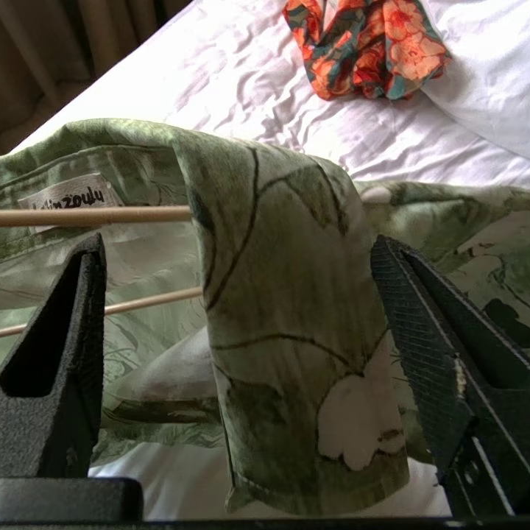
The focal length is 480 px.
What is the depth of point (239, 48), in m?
1.02
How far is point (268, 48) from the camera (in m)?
1.01
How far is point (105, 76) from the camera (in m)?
1.03
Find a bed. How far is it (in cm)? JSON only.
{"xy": [365, 138], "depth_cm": 90.6}
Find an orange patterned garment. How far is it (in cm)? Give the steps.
Position in the image: (370, 45)
Opposite edges: (300, 50), (448, 50)
Size in pixels = 448 - 300 = 148 px
True size ≈ 28.8 cm
Distance from the camera = focal length · true size / size in pixels = 480 · 28.8 / 148 = 93.4 cm
